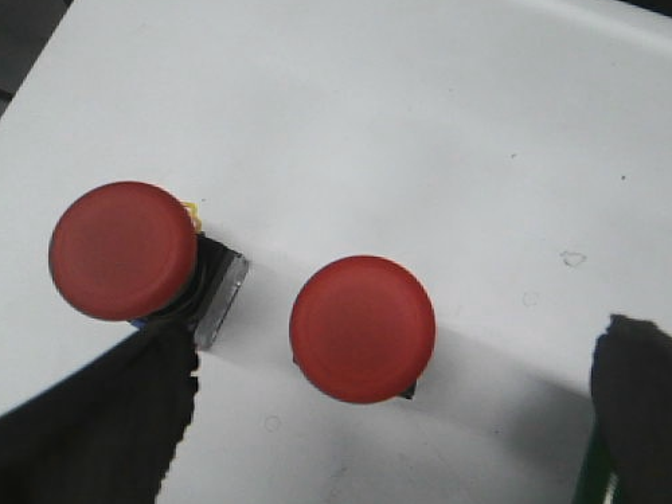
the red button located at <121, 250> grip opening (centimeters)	3.8
